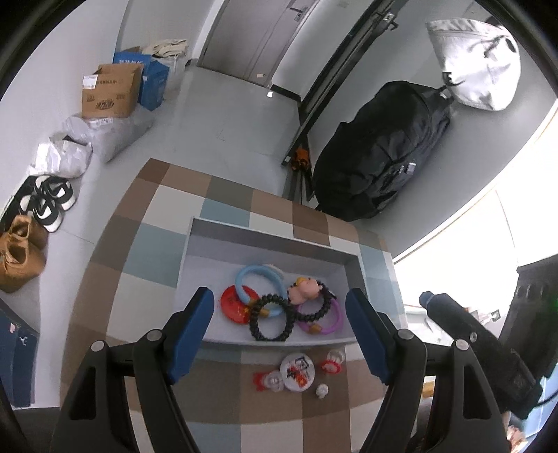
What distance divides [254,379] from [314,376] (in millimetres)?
64

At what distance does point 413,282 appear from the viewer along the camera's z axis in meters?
0.59

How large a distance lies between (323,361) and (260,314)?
86mm

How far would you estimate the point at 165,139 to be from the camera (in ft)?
2.83

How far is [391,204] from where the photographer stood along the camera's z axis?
1.723 feet

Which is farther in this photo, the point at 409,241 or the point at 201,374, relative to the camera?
the point at 409,241

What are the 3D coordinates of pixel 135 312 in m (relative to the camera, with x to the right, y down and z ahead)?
(-0.126, 0.066, 0.151)

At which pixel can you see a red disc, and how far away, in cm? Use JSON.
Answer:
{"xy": [233, 308], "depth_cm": 19.1}

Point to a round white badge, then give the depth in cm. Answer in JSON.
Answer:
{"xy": [297, 372], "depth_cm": 18.1}

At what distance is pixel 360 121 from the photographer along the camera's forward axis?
0.47 metres

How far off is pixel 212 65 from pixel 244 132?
136.5 cm

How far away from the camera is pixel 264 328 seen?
197mm

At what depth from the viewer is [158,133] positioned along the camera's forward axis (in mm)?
861

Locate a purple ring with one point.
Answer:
(331, 319)

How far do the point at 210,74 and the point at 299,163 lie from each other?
1561 mm

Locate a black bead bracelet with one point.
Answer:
(271, 322)

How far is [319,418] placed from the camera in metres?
0.16

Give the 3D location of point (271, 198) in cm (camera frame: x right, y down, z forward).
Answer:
(-1.1, -5.8, 31.2)

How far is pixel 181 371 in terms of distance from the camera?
6.2 cm

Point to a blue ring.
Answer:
(256,279)

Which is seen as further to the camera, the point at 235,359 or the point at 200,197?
the point at 200,197

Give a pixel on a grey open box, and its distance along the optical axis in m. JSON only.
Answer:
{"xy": [269, 240], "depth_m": 0.198}

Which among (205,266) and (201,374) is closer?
(201,374)
